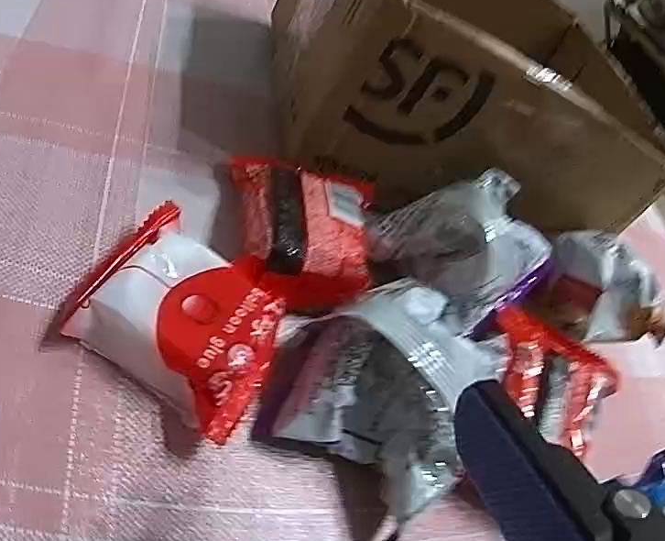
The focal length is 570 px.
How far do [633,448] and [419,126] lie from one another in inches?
8.37

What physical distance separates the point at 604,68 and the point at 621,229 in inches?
4.29

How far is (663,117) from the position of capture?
1.583 meters

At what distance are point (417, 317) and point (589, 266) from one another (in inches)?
4.45

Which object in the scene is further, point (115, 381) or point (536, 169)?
point (536, 169)

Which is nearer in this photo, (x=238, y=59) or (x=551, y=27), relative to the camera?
(x=238, y=59)

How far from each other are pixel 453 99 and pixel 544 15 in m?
0.191

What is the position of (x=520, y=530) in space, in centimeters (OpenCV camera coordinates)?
(3.4, 4.5, 8.7)

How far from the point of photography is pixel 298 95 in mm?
256

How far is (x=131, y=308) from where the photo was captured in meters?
0.157

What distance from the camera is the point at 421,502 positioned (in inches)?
6.62

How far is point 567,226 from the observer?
288mm

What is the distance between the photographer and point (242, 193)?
0.232m

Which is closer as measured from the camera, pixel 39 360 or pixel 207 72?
pixel 39 360

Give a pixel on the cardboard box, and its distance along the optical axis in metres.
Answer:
(436, 72), 0.212 metres

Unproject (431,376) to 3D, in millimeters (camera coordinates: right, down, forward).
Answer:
(31, 32, 169)

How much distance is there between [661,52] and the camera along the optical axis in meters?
1.497

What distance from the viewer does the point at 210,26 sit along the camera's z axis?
1.024 ft
